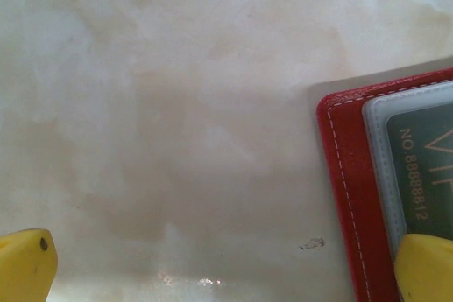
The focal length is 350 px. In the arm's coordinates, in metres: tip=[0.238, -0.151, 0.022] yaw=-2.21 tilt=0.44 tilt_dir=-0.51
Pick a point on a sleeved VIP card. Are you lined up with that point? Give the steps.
Sleeved VIP card: pixel (448, 165)
Where the gripper would land: (228, 234)
Error right in the picture ~ 0.060 m
Error up in the picture ~ 0.023 m
Picture right, in the arm's axes = (cos(yaw), sin(yaw)) = (cos(-2.21), sin(-2.21)) = (-0.597, -0.803)
Picture up, in the arm's axes = (-sin(yaw), cos(yaw)) = (0.803, -0.597)
Move = error right * picture right + error up * picture up = 0.060 * (-0.597, -0.803) + 0.023 * (0.803, -0.597) = (-0.017, -0.062) m
Goal = tip + move = (0.238, -0.151) + (-0.017, -0.062) = (0.221, -0.213) m
Length of the move = sqrt((-0.017)**2 + (-0.062)**2) = 0.064 m
Lined up (within 0.02 m)? 0.064 >= 0.02, so no
